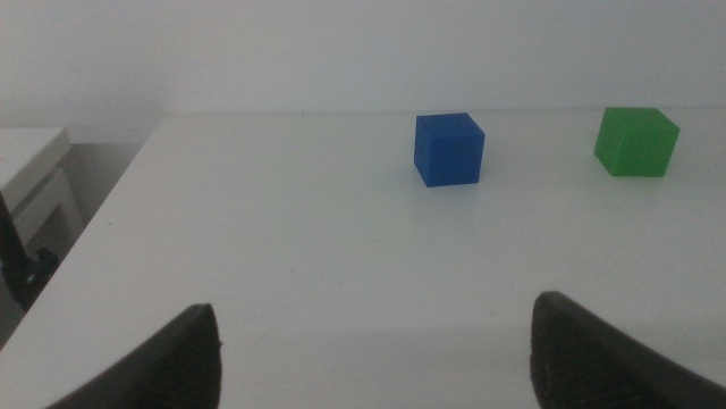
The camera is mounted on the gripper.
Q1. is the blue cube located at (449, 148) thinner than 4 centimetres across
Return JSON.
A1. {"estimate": false}

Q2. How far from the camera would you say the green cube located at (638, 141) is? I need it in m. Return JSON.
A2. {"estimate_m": 0.476}

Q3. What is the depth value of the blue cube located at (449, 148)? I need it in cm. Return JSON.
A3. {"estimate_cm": 46.2}

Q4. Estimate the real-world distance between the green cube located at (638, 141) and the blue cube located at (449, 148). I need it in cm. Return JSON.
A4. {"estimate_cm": 17.6}

